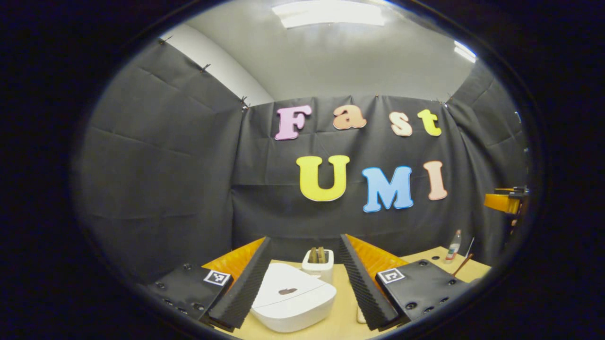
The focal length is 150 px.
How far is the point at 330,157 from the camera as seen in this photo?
0.987 metres

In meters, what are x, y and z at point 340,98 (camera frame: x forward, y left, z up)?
(1.109, -0.312, 0.704)

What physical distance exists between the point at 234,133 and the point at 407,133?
1400mm

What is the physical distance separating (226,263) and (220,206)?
1047mm

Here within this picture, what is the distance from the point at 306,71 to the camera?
229.2 cm

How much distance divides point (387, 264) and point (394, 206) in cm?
89.0

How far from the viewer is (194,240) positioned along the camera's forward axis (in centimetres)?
66.4

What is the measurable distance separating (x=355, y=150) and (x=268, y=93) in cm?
302.0

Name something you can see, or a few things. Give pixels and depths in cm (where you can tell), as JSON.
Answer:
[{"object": "closed white rounded rice cooker", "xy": [293, 303]}, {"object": "white toaster", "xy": [318, 262], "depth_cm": 54.9}, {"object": "small clear bottle", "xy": [454, 244]}, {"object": "pale wooden table", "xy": [343, 320]}]

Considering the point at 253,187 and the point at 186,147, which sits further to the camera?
the point at 253,187

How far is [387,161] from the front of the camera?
884 millimetres

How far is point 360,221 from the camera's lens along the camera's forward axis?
84.0 cm

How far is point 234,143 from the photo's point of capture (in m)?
1.173

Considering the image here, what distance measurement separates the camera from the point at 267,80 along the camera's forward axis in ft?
8.579

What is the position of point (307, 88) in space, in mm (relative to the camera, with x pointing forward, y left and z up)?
(2726, -90, 2004)

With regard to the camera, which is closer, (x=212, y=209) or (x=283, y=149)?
(x=212, y=209)

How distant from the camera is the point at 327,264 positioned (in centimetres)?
50.2

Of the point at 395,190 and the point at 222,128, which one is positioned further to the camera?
the point at 222,128
